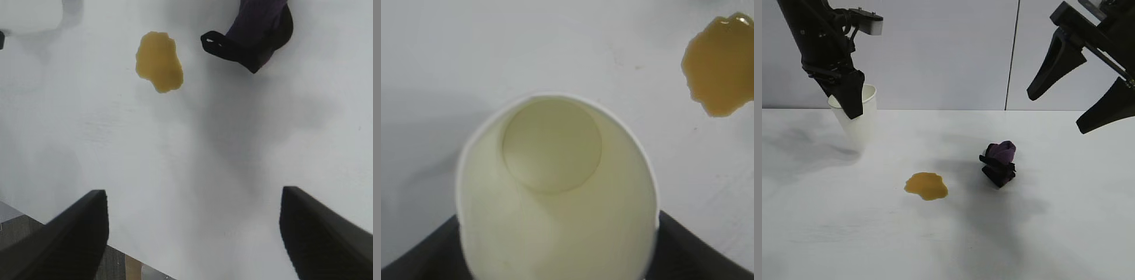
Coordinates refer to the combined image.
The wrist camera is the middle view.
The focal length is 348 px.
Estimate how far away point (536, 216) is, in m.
0.166
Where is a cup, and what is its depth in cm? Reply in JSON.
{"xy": [555, 216], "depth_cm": 16.9}
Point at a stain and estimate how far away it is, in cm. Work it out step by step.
Location: (731, 64)
Edge pixels: (727, 17), (727, 115)
Apparent span = 115 − 17 = 98 px
Real span ≈ 6.9 cm
Depth = focal length × real span ÷ apparent span = 348 × 6.9 ÷ 98 = 24.5 cm
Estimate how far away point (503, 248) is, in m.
0.132
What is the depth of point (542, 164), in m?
0.179
